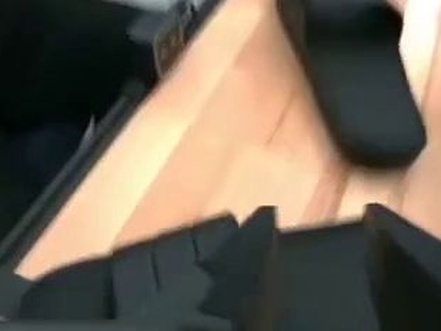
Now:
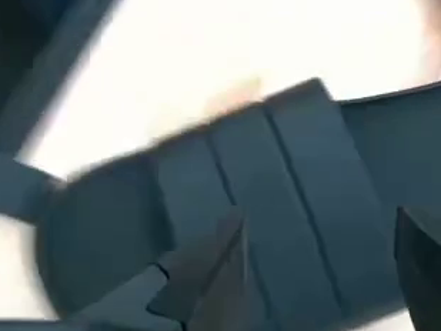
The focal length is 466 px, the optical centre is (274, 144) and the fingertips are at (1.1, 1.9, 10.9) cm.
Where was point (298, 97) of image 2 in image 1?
[214, 224]
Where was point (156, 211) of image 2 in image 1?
[107, 299]
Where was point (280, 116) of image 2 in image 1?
[201, 235]
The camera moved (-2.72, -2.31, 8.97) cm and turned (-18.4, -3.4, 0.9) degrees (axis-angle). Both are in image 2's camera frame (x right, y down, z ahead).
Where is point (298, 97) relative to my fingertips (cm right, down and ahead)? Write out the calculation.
Match in image 1: (214, 224)
Lens distortion: small
Without the rotation = (214, 224) rotated by (18.4, 3.4, -0.9) degrees = (242, 74)
Disparity in x = 242 - 298 = -56 px
Pixels from centre = 242 - 274 = -32 px
Depth = (focal length × move right - pixels from centre × move ahead) / disparity = (466 × (-2.72) - (-32) × 8.97) / (-56) = (-1267.52 - (-287.04)) / (-56) = -980.48 / (-56) = 17.5 cm
Right of the camera = (x - centre x) × depth / focal length = (298 - 274) × 17.5 / 466 = 0.9 cm
Down from the camera = (y - centre y) × depth / focal length = (97 - 144) × 17.5 / 466 = -1.8 cm
Offset = (right, down, depth) - fingertips = (0.9, -1.8, 17.5) - (1.1, 1.9, 10.9) = (-0.2, -3.7, 6.6) cm
Between the fingers? no
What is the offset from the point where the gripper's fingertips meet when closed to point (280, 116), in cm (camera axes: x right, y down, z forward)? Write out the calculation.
Match in image 1: (201, 235)
Lens distortion: small
Without the rotation = (201, 235) rotated by (18.4, 3.4, -0.9) degrees = (230, 85)
Disparity in x = 230 - 280 = -50 px
Pixels from centre = 230 - 274 = -44 px
Depth = (focal length × move right - pixels from centre × move ahead) / disparity = (466 × (-2.72) - (-44) × 8.97) / (-50) = (-1267.52 - (-394.68)) / (-50) = -872.84 / (-50) = 17.5 cm
Right of the camera = (x - centre x) × depth / focal length = (280 - 274) × 17.5 / 466 = 0.2 cm
Down from the camera = (y - centre y) × depth / focal length = (116 - 144) × 17.5 / 466 = -1.1 cm
Offset = (right, down, depth) - fingertips = (0.2, -1.1, 17.5) - (1.1, 1.9, 10.9) = (-0.9, -3.0, 6.6) cm
Between the fingers? no
